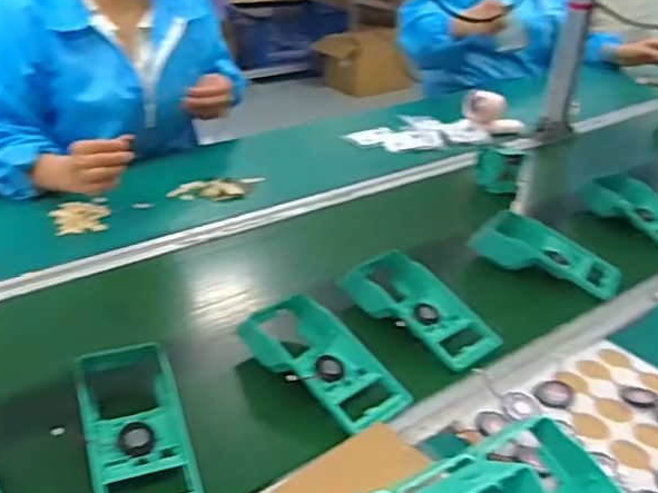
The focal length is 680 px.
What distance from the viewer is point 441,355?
0.753 m

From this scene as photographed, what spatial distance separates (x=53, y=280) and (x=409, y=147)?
2.579ft

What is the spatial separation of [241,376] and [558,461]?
0.322 metres

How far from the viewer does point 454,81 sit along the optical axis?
202.0 centimetres

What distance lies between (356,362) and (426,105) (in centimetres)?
157.5

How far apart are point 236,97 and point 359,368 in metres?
0.852

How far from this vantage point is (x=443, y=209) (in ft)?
4.281

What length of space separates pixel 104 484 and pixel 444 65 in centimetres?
172.8

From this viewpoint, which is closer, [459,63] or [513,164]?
[513,164]

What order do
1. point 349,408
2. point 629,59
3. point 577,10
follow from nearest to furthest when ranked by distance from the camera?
point 349,408 < point 577,10 < point 629,59

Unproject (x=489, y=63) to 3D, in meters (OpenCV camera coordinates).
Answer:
(0.449, -0.513, 1.950)

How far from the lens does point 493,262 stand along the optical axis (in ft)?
3.220

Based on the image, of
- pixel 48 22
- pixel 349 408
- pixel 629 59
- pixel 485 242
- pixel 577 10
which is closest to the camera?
pixel 349 408

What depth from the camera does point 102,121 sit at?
44.51 inches

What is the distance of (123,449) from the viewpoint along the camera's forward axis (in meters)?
0.587

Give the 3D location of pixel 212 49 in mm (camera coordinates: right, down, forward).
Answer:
(-231, -389, 1345)

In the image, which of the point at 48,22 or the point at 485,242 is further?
the point at 48,22

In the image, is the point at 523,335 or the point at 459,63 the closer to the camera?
the point at 523,335

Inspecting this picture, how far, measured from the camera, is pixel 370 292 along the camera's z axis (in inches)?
32.01

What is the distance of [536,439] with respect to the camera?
613mm

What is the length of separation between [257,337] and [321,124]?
0.946 m

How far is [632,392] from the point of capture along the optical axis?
0.710 meters

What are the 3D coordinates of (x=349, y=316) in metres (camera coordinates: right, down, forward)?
(0.024, 0.085, 0.833)
